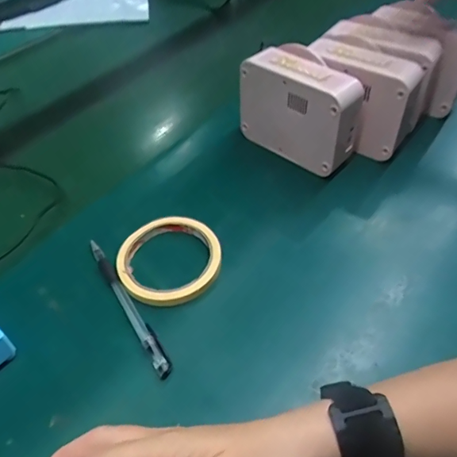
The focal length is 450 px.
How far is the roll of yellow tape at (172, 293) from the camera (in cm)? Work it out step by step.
Opposite edges: (116, 259), (222, 259)
Physical size parallel to the image plane ≈ 9.6 cm
Size in the image = 222 − 116 = 106 px
Distance = focal length × physical size ÷ size in the image = 450 × 9.6 ÷ 106 = 40.8 cm
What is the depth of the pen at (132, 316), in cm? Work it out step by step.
Opposite edges: (93, 240), (168, 376)
Physical size parallel to the image plane ≈ 13.1 cm
Size in the image = √((168 − 93)² + (376 − 240)²) = 155 px
Distance = focal length × physical size ÷ size in the image = 450 × 13.1 ÷ 155 = 38.0 cm
